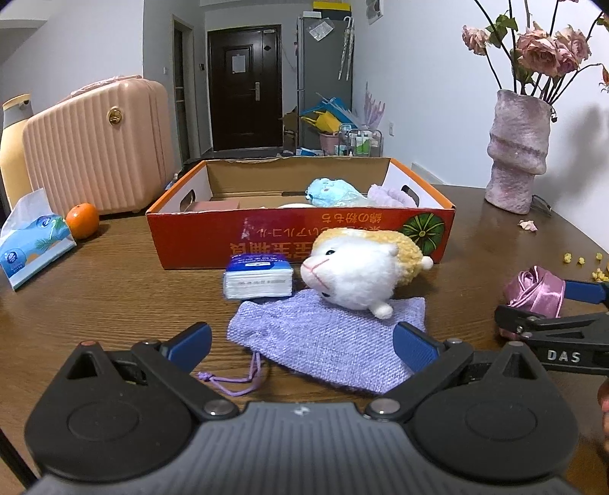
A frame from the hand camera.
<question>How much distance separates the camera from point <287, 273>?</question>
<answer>22cm</answer>
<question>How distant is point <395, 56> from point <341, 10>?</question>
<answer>148cm</answer>
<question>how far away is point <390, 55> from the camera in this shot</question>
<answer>146cm</answer>
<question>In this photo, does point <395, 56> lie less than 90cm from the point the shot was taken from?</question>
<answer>nope</answer>
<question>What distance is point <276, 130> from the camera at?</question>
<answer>437cm</answer>
